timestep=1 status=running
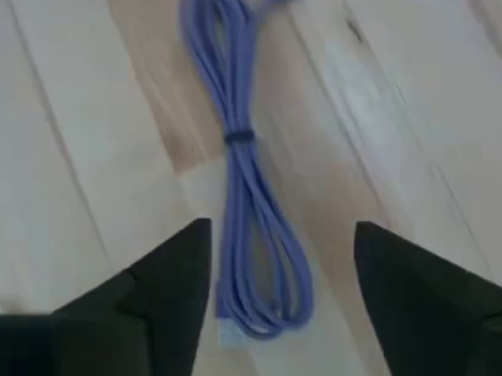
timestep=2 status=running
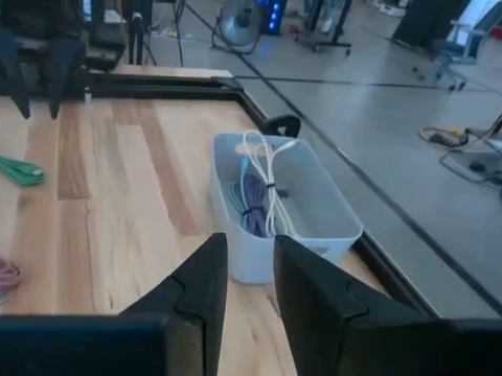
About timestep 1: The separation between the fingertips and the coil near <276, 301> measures 7.3cm.
